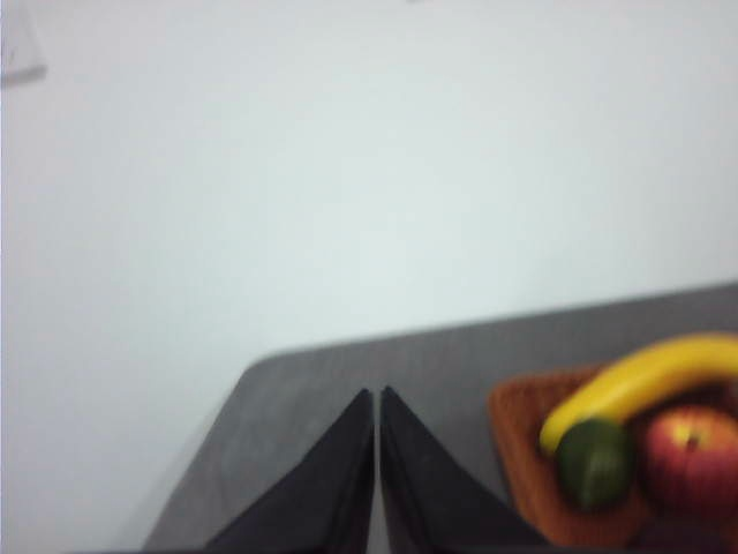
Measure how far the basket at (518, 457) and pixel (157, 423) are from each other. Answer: approx. 61.2 cm
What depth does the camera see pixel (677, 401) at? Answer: approx. 44.4 cm
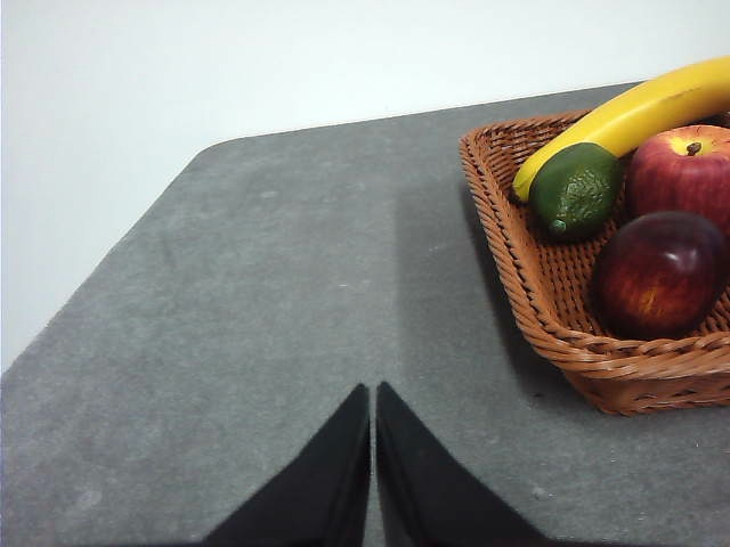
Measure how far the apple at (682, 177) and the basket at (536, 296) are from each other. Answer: approx. 13.5 cm
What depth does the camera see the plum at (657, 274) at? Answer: approx. 24.5 cm
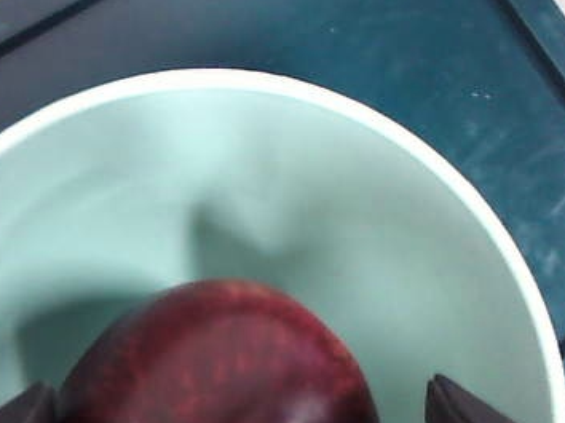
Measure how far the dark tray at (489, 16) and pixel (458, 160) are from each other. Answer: approx. 4.4 cm
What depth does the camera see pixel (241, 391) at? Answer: approx. 10.7 cm
